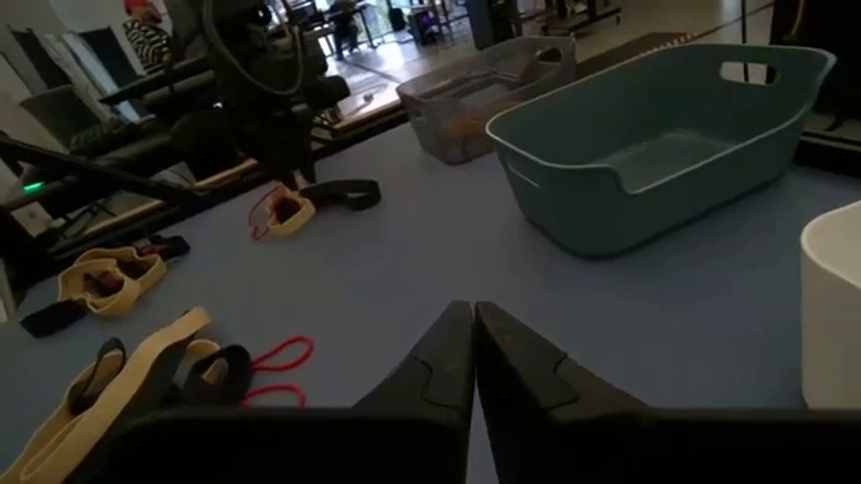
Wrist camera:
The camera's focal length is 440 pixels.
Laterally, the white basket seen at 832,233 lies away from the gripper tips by 13.3 cm to the right.
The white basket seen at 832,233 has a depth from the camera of 15.7 cm.
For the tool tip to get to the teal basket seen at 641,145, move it 17.7 cm to the right, 0.0 cm up and 31.1 cm forward.
